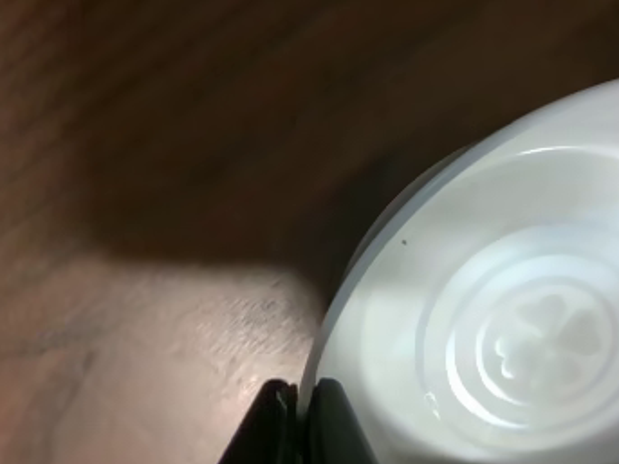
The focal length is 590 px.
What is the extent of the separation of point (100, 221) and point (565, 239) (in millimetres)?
98

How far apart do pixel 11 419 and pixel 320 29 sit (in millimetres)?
111

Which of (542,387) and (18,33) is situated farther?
(542,387)

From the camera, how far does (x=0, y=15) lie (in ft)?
0.361

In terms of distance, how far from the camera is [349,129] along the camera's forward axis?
119 mm

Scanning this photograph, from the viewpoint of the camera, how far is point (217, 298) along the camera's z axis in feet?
0.419

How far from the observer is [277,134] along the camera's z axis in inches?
4.68

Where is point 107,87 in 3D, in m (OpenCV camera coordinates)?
(-0.040, -0.029, 0.115)

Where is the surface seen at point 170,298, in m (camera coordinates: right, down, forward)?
(-0.030, 0.014, 0.127)

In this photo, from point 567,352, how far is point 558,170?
42 millimetres

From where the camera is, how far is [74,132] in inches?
4.60

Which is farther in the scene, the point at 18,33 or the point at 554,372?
the point at 554,372

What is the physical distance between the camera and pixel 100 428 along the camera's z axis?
0.135 metres

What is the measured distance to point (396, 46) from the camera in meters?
0.115

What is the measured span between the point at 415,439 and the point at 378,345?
0.025m

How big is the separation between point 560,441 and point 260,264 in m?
0.080

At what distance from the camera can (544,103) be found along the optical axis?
119mm

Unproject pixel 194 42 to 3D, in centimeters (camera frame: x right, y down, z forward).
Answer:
(-2.3, -3.7, 11.3)

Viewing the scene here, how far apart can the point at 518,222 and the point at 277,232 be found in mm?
50

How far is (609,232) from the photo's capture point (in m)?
0.123
